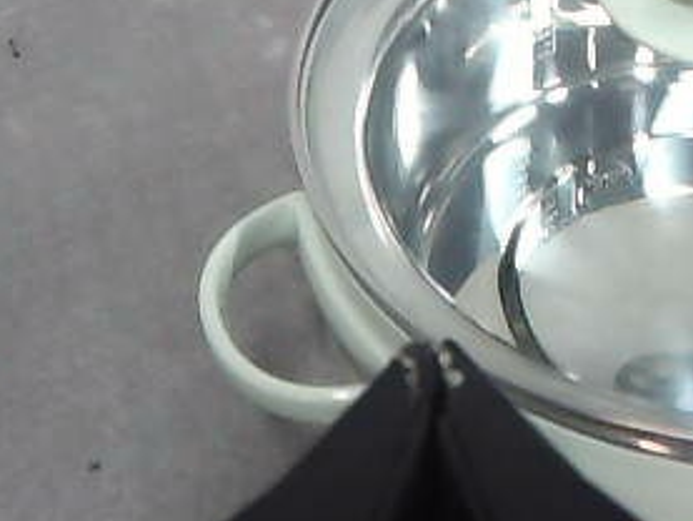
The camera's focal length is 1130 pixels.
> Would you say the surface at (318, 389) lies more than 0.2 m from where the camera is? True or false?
true
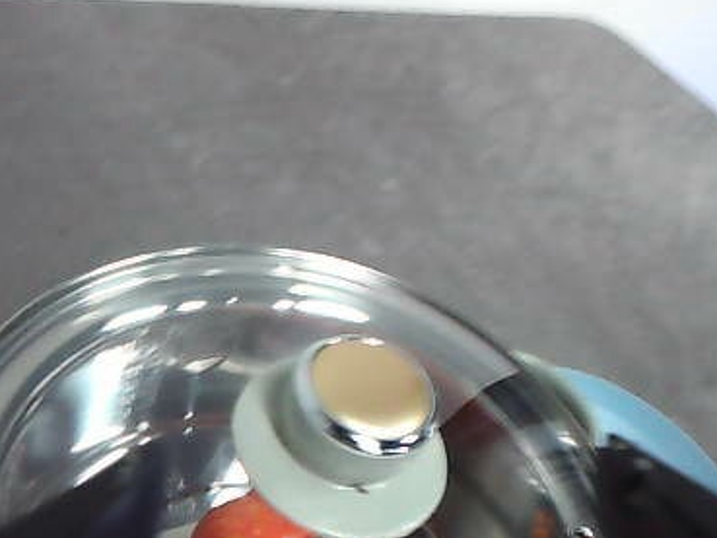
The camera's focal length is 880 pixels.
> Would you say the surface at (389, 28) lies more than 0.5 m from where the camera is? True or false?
true
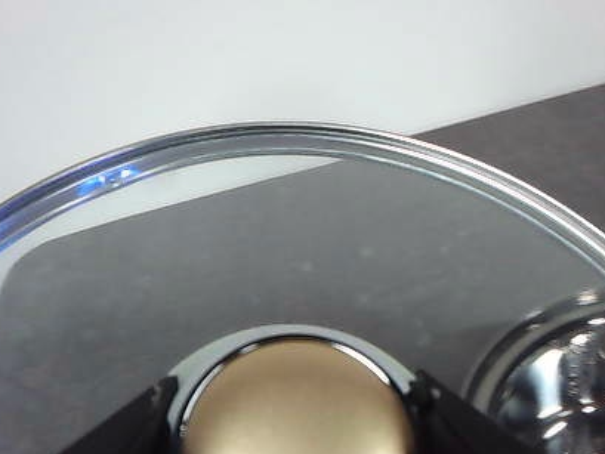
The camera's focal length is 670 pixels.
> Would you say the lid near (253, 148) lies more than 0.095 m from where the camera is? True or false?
true
